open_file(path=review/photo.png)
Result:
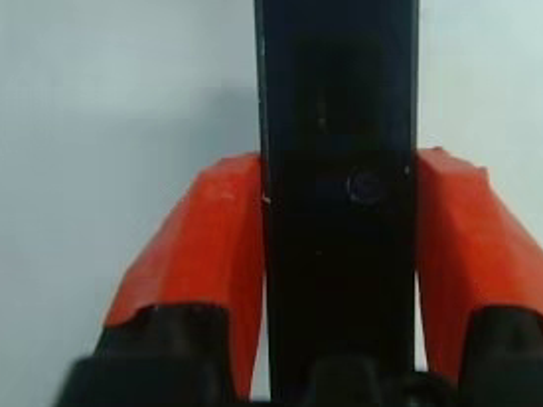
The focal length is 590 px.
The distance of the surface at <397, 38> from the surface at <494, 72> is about 6 cm.
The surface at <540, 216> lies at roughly 15 cm from the camera.
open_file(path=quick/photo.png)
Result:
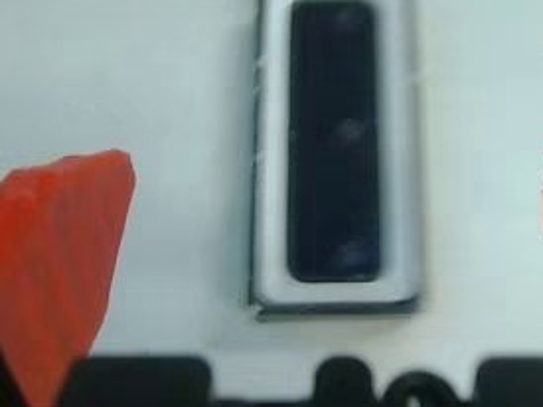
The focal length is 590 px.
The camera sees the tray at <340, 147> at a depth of 17 cm.
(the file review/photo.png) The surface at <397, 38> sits 10 cm from the camera.
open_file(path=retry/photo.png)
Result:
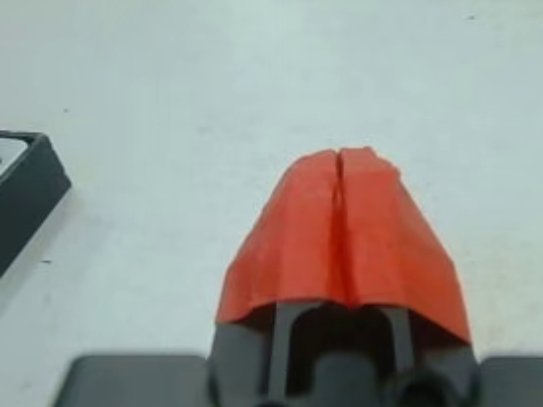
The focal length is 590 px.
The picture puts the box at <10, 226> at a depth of 17 cm.
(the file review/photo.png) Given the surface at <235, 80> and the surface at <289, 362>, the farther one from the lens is the surface at <235, 80>.
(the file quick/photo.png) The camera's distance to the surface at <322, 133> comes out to 17 cm.
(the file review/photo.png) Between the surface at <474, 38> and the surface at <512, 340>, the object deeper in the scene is the surface at <474, 38>.
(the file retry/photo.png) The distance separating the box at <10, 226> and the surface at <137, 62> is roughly 11 cm.
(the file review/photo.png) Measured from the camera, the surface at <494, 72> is 15 cm away.
